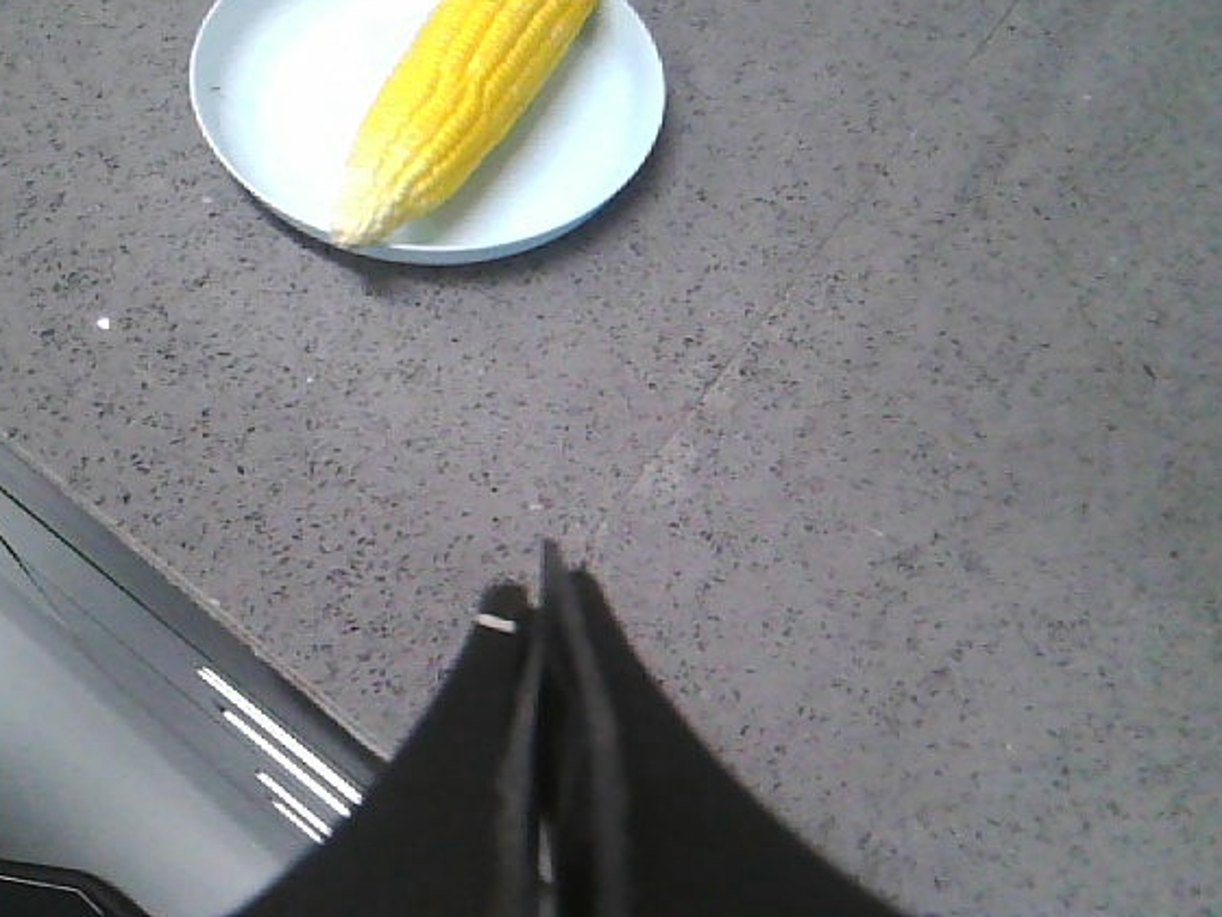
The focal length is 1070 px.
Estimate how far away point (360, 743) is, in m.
0.305
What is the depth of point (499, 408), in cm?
36.5
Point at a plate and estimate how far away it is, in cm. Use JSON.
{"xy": [295, 55], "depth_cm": 44.6}
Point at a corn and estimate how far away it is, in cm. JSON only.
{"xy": [502, 29], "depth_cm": 40.5}
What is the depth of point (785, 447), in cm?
36.6
